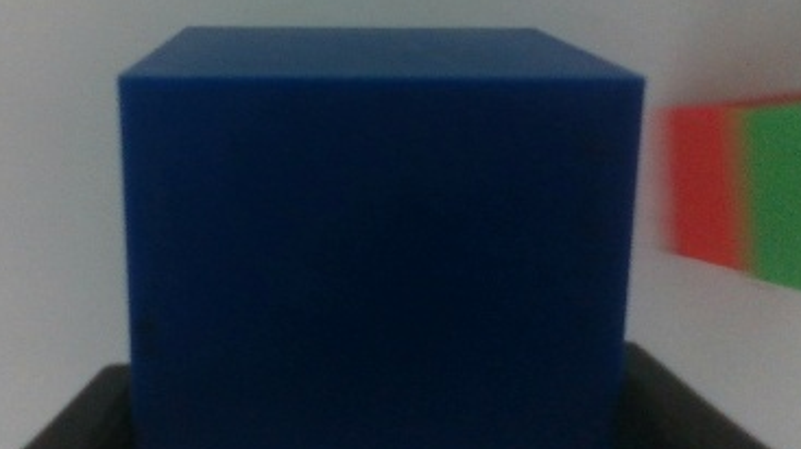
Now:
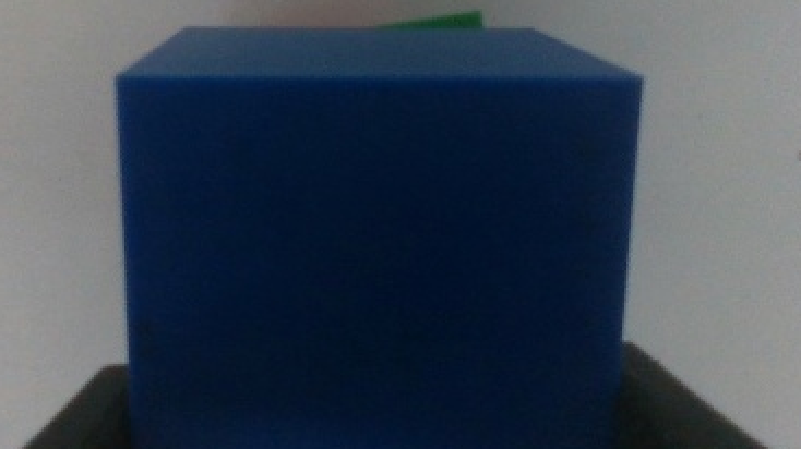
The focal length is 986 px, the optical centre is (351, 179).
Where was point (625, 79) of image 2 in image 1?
on the gripper
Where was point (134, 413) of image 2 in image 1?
on the gripper
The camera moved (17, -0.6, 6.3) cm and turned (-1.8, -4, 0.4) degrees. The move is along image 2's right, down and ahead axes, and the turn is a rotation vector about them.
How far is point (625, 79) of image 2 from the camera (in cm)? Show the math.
Match in image 1: it moves with the camera, so can't triangulate
Depth by eye ≈ 10.0 cm
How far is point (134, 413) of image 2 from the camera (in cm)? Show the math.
Match in image 1: it moves with the camera, so can't triangulate
Depth by eye ≈ 10.4 cm
